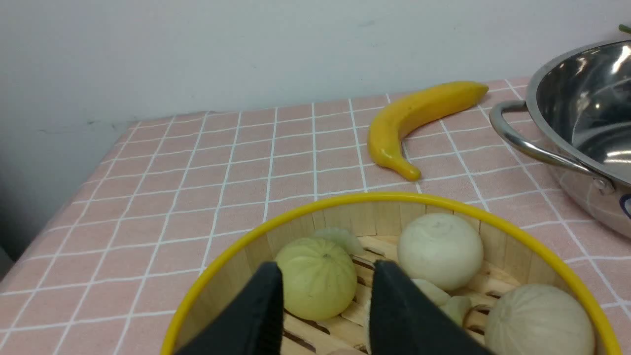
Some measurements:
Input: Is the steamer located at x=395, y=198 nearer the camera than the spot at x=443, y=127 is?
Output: Yes
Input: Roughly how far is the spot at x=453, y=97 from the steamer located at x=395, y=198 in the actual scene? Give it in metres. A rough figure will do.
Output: Around 0.20 metres
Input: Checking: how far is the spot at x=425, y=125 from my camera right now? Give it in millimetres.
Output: Around 482 millimetres
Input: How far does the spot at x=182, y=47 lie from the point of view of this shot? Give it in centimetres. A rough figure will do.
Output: Around 55 centimetres
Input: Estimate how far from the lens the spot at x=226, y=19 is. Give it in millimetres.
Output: Around 528 millimetres
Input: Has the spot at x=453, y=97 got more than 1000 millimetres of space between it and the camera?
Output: No
